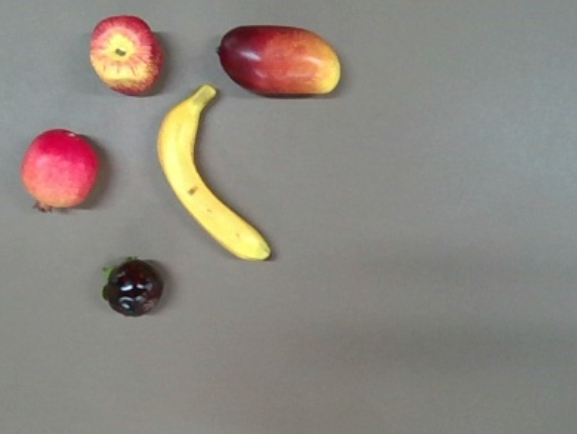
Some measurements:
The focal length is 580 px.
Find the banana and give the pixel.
(196,181)
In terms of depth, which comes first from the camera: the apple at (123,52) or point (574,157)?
the apple at (123,52)
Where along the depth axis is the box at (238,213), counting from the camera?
I can't spot any box.
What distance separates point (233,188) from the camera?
626 millimetres
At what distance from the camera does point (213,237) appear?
629 millimetres
